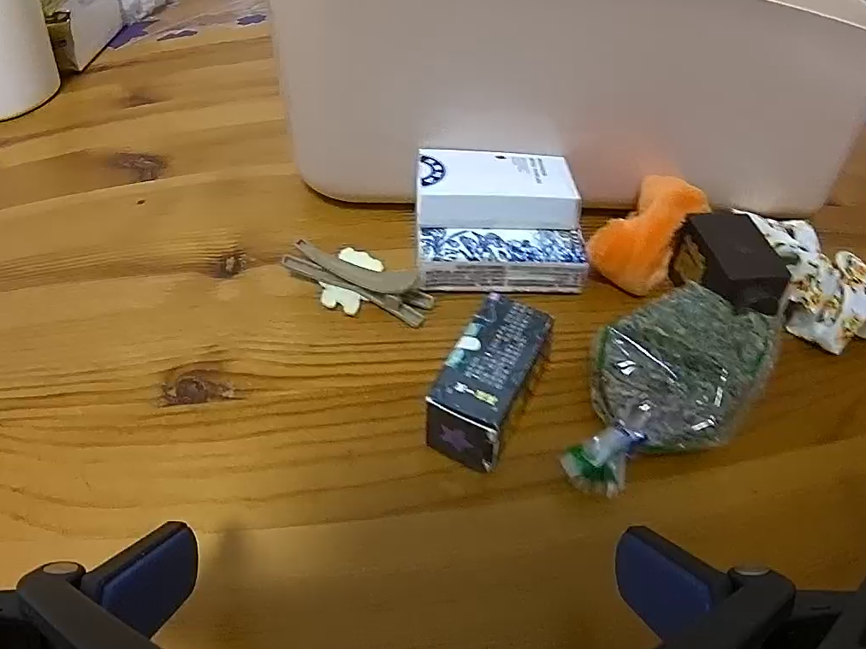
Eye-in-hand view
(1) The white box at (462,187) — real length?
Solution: 6.0 centimetres
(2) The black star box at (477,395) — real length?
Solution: 5.6 centimetres
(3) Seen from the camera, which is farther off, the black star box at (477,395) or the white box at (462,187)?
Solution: the white box
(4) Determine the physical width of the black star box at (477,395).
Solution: 2.7 centimetres
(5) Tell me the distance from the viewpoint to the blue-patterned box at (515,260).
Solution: 23.2 centimetres
